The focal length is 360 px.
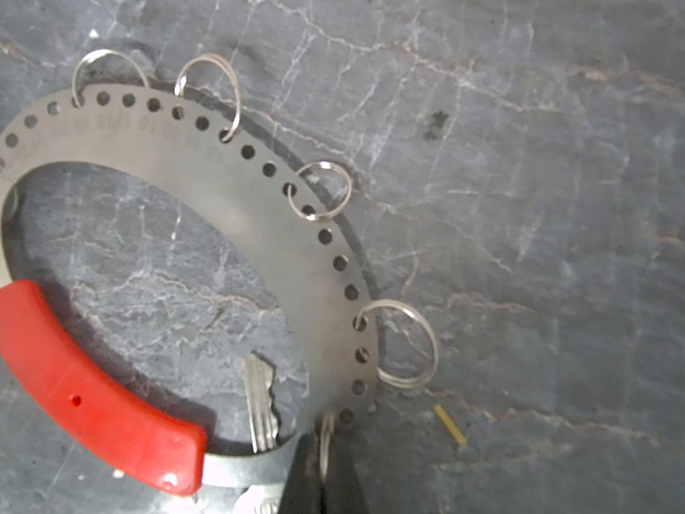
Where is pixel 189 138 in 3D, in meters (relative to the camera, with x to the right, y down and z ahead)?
(-0.045, -0.033, 0.103)

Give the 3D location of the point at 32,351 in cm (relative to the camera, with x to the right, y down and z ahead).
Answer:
(-9.0, 2.5, 10.1)

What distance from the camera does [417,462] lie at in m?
0.100

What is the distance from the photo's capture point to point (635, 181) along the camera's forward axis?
10.1 centimetres

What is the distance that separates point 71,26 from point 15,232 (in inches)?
2.60

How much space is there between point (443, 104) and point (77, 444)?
0.143 meters

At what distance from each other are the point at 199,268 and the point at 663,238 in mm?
128

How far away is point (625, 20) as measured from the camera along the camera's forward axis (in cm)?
10.3

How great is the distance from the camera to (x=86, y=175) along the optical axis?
11.0 cm

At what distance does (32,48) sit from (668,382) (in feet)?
0.690

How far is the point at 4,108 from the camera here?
11.3cm

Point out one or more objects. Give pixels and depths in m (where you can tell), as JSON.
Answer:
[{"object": "red sleeve", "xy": [84, 386], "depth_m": 0.100}, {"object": "small split ring", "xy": [325, 431]}]

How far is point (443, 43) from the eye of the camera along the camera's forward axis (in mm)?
106

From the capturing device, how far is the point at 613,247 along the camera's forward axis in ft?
0.330

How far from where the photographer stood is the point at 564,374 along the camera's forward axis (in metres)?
0.100
